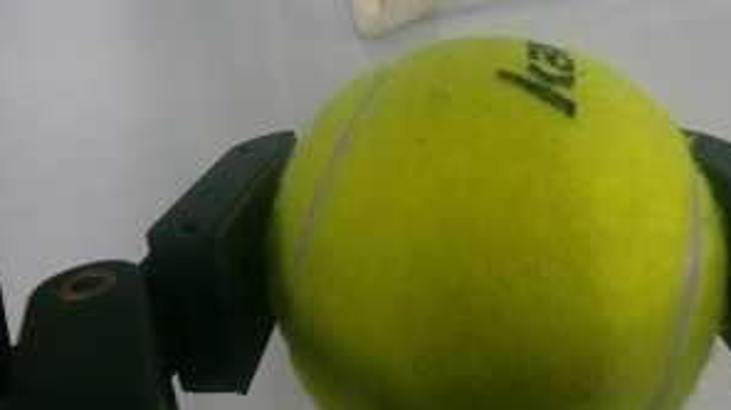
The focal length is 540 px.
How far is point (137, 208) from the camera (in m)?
0.195
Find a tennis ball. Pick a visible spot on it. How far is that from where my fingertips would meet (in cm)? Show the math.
Where the fingertips would meet: pixel (483, 208), depth ≈ 11.2 cm
Tennis ball: pixel (497, 253), depth ≈ 6.2 cm
Forward = object depth - fingertip depth = 6.2 - 11.2 = -5.0 cm
Right of the fingertips ≈ -0.2 cm
Down from the fingertips ≈ 0.2 cm
Distance = sqrt(forward^2 + right^2 + down^2) = sqrt((-5.0)^2 + (-0.2)^2 + 0.2^2) = 5.0 cm
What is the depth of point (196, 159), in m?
0.195
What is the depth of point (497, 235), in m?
0.063
